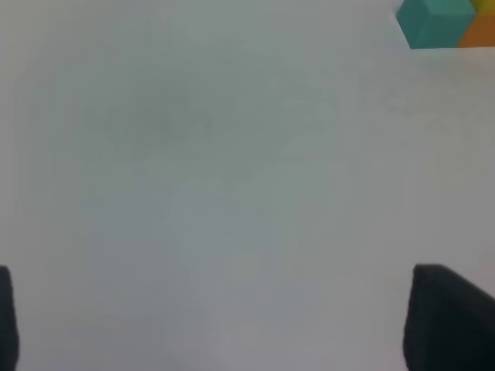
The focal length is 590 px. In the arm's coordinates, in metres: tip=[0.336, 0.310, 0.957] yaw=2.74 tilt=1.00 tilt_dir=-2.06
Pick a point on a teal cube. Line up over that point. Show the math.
Teal cube: at (436, 14)
Spot straight below the gripper: below the image
Error right in the image ≈ 0.209 m
Error up in the image ≈ 0.296 m
Image right, in the arm's axes = (cos(yaw), sin(yaw)) = (cos(2.74), sin(2.74)) = (-0.920, 0.391)
Image up, in the arm's axes = (-sin(yaw), cos(yaw)) = (-0.391, -0.920)
Move = error right × image right + error up × image up = 0.209 × (-0.920, 0.391) + 0.296 × (-0.391, -0.920) = (-0.308, -0.191) m
New position = tip + move = (0.336, 0.310) + (-0.308, -0.191) = (0.028, 0.119) m
Length of the move = √((-0.308)² + (-0.191)²) = 0.362 m
Already lined up (within 0.02 m)? 0.362 ≥ 0.02, so no
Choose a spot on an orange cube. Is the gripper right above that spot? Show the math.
Orange cube: at (488, 28)
Spot straight below the gripper: below the image
Error right in the image ≈ 0.261 m
Error up in the image ≈ 0.301 m
Image right, in the arm's axes = (cos(yaw), sin(yaw)) = (cos(2.74), sin(2.74)) = (-0.920, 0.391)
Image up, in the arm's axes = (-sin(yaw), cos(yaw)) = (-0.391, -0.920)
Move = error right × image right + error up × image up = 0.261 × (-0.920, 0.391) + 0.301 × (-0.391, -0.920) = (-0.358, -0.175) m
New position = tip + move = (0.336, 0.310) + (-0.358, -0.175) = (-0.022, 0.135) m
Length of the move = √((-0.358)² + (-0.175)²) = 0.398 m
Lined up (within 0.02 m)? 0.398 ≥ 0.02, so no
